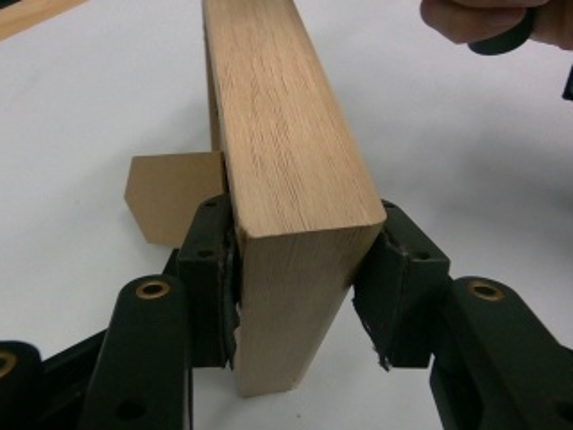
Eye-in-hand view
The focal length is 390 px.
Seen from the camera, which is farther off, the block @ [283, 135] or the surface at [81, 106]?
The surface at [81, 106]
Calculate the distance from the surface at [81, 106] to the surface at [274, 49]. Report lengths in inches.
8.3 inches
I'd like to know which is nearer the camera: the surface at [136, 271] or the surface at [419, 246].
The surface at [419, 246]
the surface at [274, 49] vs the surface at [22, 185], which is further away
The surface at [22, 185]
Distance between the surface at [523, 199] and the surface at [136, 271] please
Report lengths in inches.
8.7 inches
depth from camera for the surface at [523, 199]
Report lengths in inches.
9.3 inches
What's the range from the camera to the surface at [427, 230] in inches?
8.6 inches
